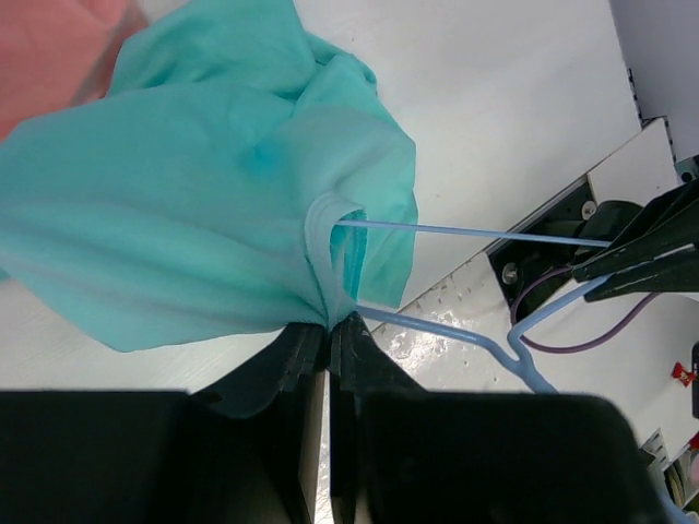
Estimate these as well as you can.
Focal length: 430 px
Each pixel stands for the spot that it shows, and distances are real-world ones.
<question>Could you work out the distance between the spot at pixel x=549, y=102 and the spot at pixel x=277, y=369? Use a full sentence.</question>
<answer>The spot at pixel x=277, y=369 lies at a distance from the spot at pixel x=549, y=102 of about 60.5 cm.</answer>
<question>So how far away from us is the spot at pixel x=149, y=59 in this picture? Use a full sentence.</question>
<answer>The distance between the lens and the spot at pixel x=149, y=59 is 34.7 cm.</answer>
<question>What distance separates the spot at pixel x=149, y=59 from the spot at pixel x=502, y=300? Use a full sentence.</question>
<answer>The segment joining the spot at pixel x=149, y=59 and the spot at pixel x=502, y=300 has a length of 48.5 cm.</answer>
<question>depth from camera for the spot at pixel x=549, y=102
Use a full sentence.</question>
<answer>The distance from the camera to the spot at pixel x=549, y=102 comes out to 56.4 cm.</answer>
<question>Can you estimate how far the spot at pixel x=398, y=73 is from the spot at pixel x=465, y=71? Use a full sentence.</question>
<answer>As the crow flies, the spot at pixel x=465, y=71 to the spot at pixel x=398, y=73 is 9.4 cm.</answer>
